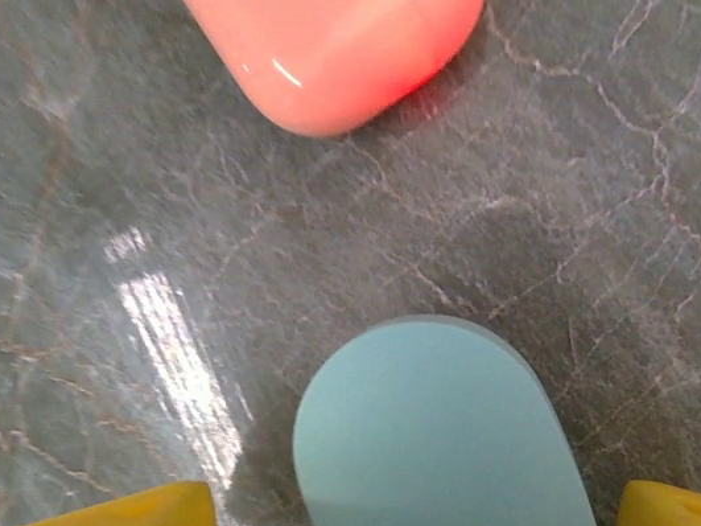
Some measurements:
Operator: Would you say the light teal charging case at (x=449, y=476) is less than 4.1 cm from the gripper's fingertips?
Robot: Yes.
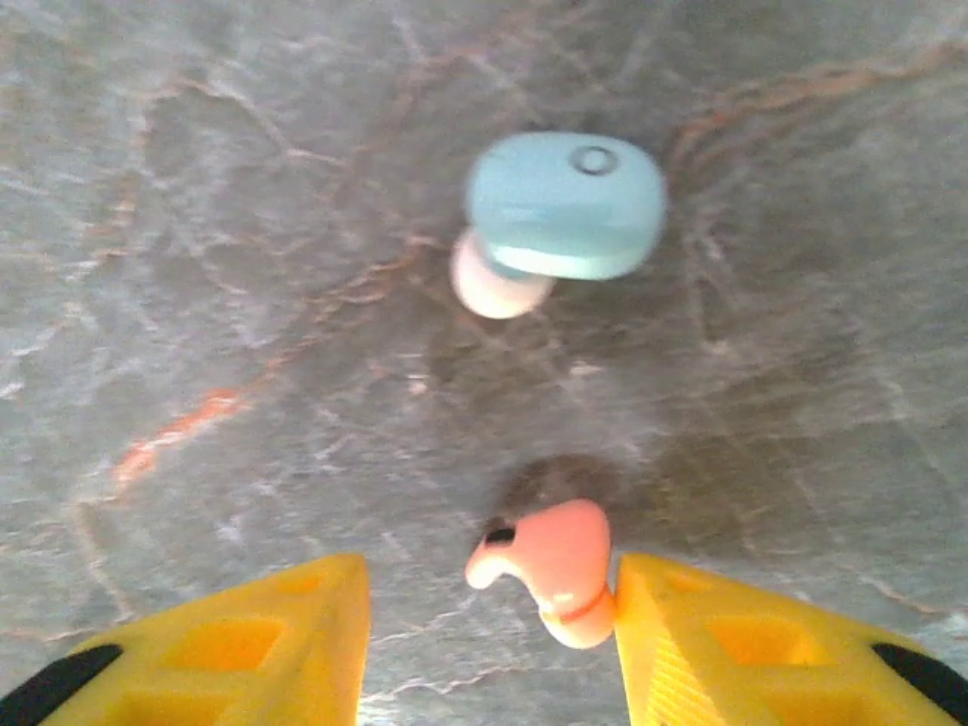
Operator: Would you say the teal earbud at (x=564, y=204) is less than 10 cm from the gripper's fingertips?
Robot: Yes.
